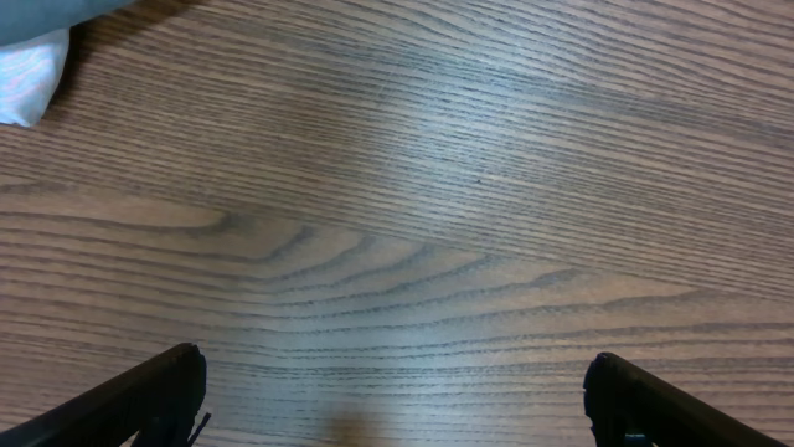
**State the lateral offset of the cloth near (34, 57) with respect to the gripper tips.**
14.2cm left.

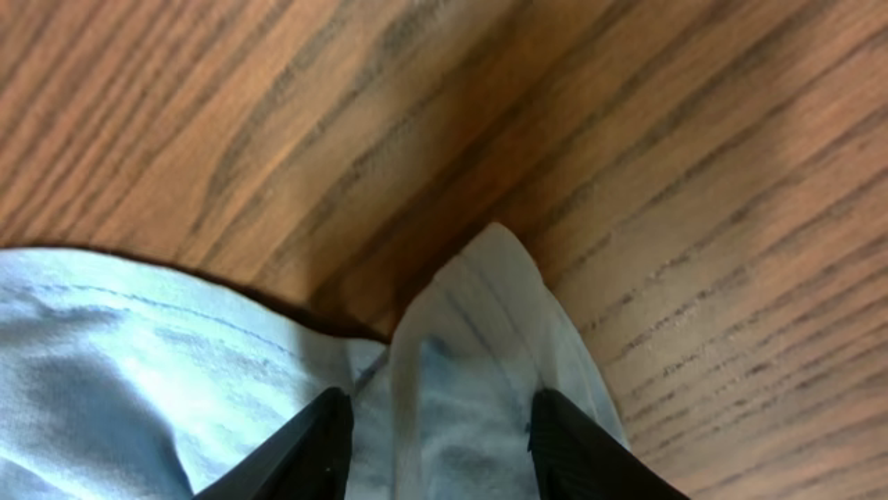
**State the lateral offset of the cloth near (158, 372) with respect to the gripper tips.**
6.5cm left.

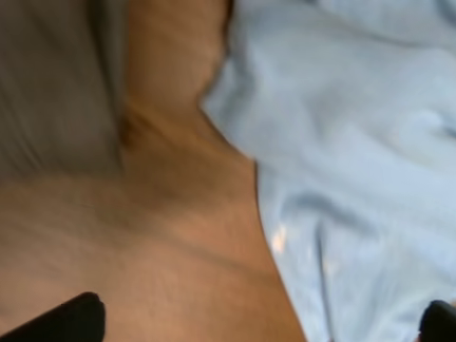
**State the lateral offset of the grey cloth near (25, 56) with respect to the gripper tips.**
9.2cm left.

